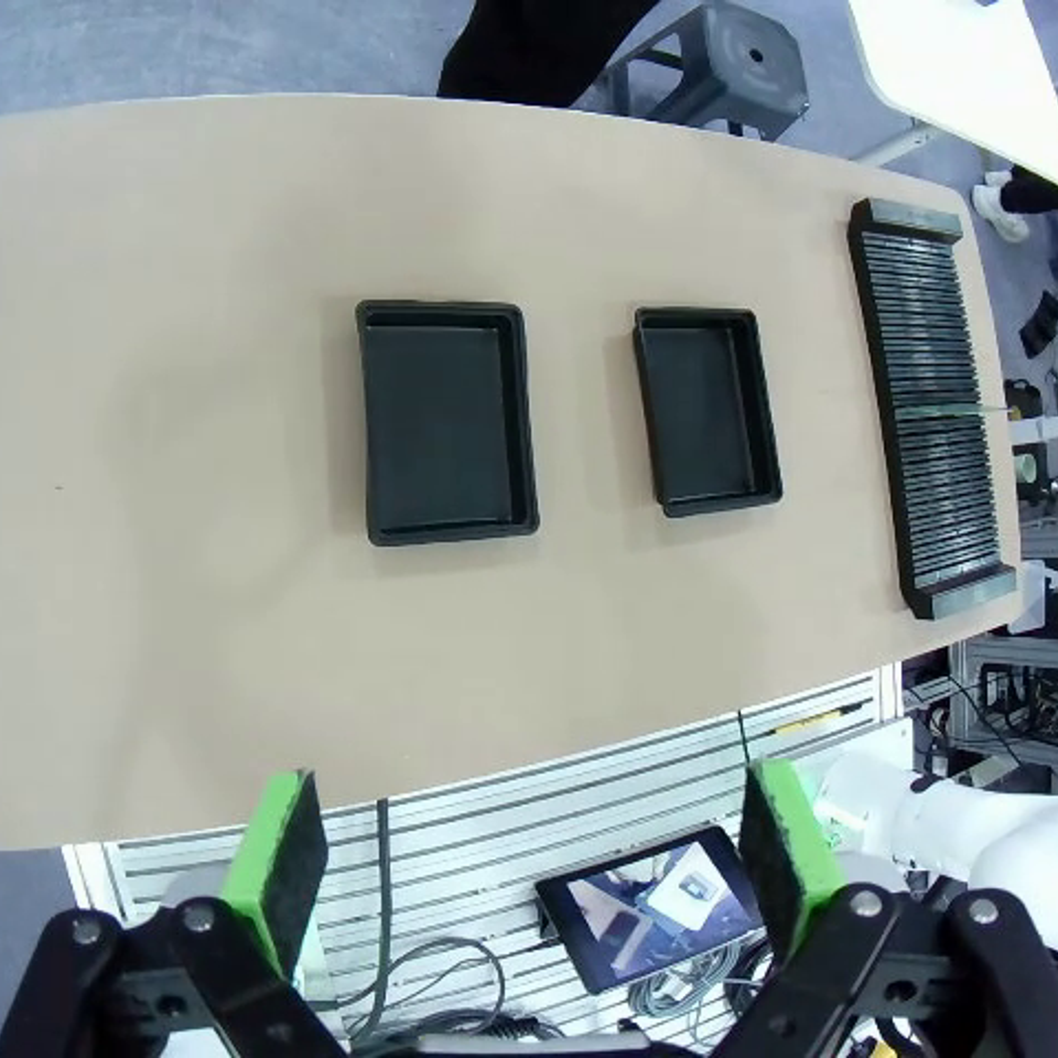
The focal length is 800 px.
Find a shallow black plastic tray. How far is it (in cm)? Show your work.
Pixel: (450, 474)
Edges: (367, 424), (527, 417)
Apparent span = √((527 - 367)² + (424 - 417)²) = 160 px
Physical span ≈ 13.0 cm
Depth = focal length · physical span / apparent span = 800 · 13.0 / 160 = 65.0 cm
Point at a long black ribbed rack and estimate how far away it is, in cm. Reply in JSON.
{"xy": [955, 571], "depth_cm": 85.2}
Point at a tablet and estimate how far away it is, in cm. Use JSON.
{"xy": [635, 913], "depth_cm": 78.6}
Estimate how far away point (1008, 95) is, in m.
1.017
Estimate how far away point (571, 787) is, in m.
0.833
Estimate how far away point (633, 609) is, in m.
0.708
